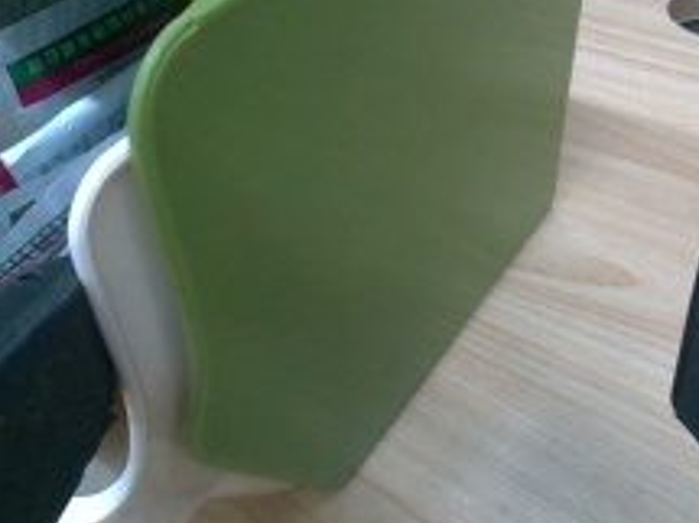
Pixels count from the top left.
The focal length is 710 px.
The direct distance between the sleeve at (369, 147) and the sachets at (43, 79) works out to 100 mm.
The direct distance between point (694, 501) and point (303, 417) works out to 95 mm.
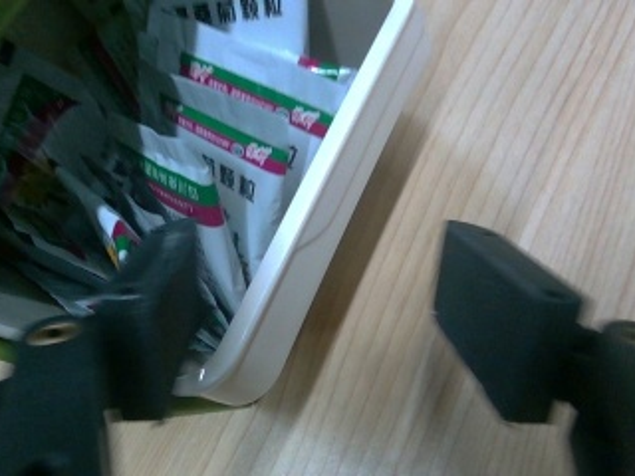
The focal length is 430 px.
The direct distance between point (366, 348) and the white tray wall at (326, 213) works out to 59 mm.
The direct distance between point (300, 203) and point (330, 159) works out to 14 mm.
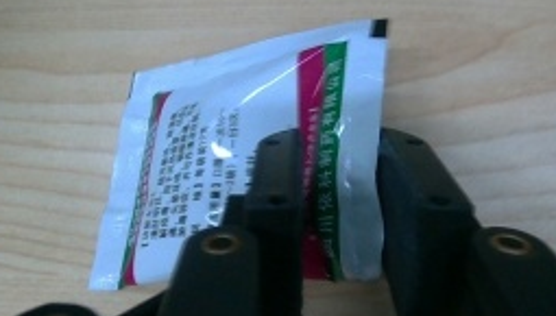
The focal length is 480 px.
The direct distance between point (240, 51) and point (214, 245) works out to 85 mm.
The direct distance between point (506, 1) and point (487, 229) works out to 106 mm.
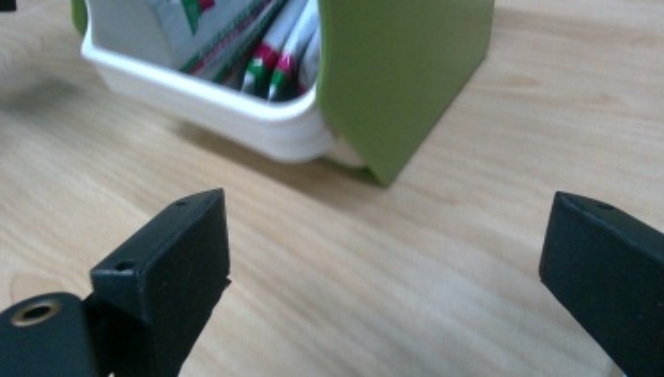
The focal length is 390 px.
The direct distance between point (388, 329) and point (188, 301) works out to 77 mm.
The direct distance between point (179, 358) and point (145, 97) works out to 129 mm.
